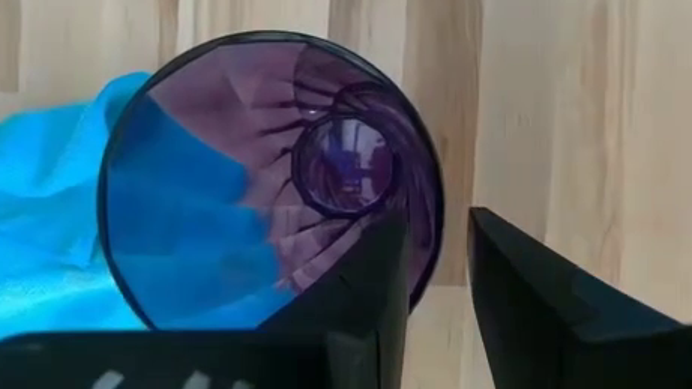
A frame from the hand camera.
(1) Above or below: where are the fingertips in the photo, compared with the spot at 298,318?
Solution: Above.
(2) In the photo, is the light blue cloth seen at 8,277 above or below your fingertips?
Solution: Below.
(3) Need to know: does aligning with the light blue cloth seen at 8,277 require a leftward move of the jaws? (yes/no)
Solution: Yes.
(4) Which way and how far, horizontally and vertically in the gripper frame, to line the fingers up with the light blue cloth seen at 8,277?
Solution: 21.8 cm left; 10.0 cm down.
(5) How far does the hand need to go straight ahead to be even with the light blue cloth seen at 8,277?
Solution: ~11.8 cm.
